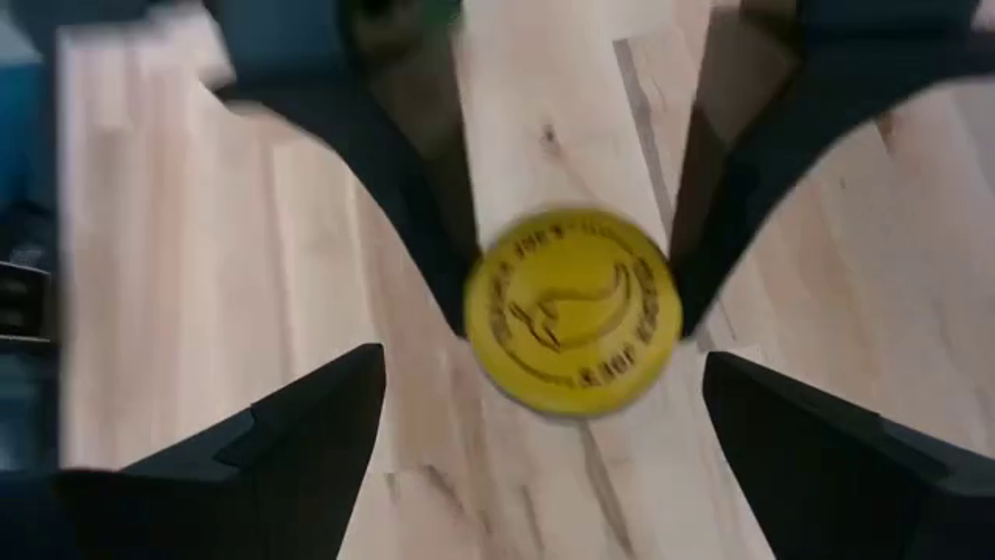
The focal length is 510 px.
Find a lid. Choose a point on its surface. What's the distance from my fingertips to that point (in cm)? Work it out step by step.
Where the fingertips would meet: at (548, 370), depth ≈ 10.9 cm
Lid: at (571, 294), depth ≈ 11.2 cm
Ahead = object depth - fingertip depth = 11.2 - 10.9 = 0.3 cm
Right of the fingertips ≈ 0.5 cm
Down from the fingertips ≈ -1.6 cm
Straight-line distance = √(ahead² + right² + down²) = √(0.3² + 0.5² + (-1.6)²) = 1.7 cm
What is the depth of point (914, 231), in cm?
27.3
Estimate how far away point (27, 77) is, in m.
0.35
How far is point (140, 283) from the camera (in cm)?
30.9
